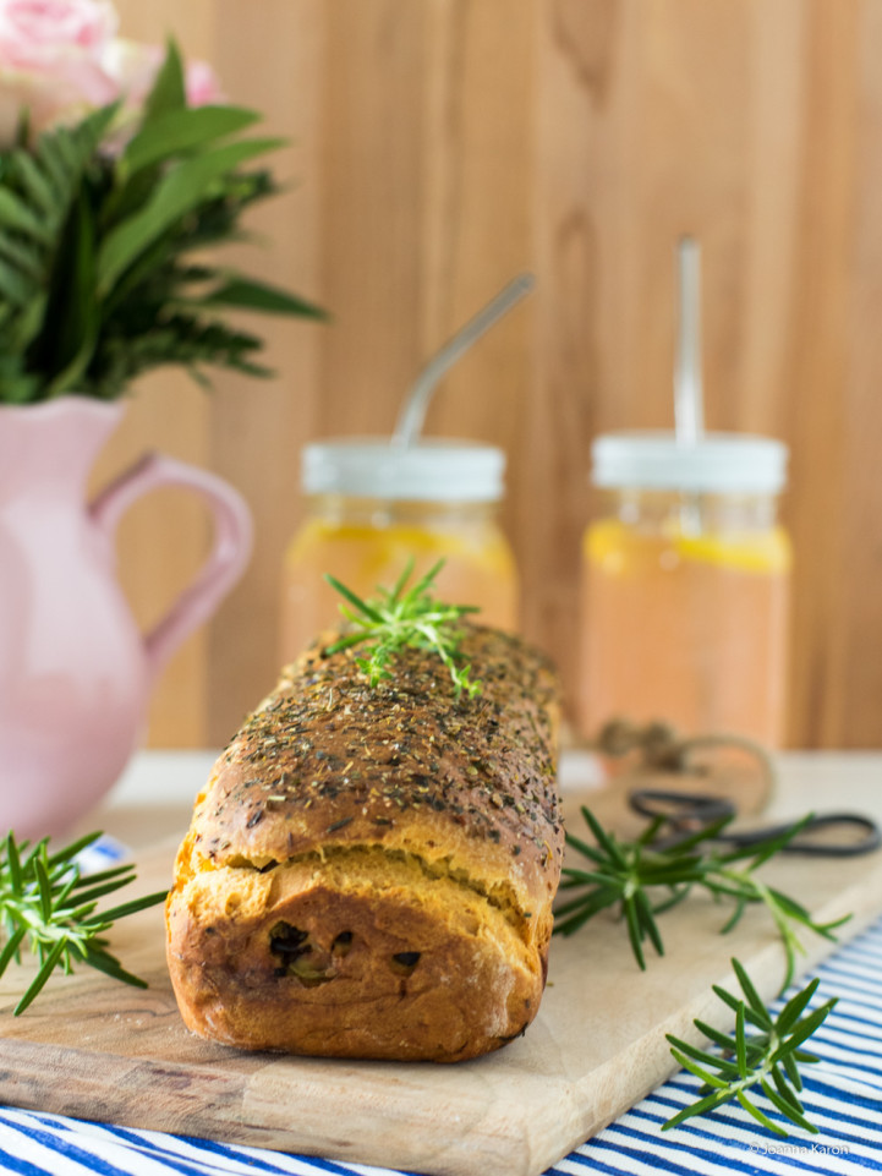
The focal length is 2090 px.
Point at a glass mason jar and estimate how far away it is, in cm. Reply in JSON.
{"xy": [688, 585], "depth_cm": 82.9}
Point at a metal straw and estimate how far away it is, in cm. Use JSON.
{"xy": [689, 370], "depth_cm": 85.3}
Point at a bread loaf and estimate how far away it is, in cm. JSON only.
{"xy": [376, 859], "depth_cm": 54.9}
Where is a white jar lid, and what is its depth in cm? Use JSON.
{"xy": [405, 469], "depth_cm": 80.0}
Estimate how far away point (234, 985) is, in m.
0.548
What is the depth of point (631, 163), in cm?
92.6
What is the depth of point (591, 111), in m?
0.921
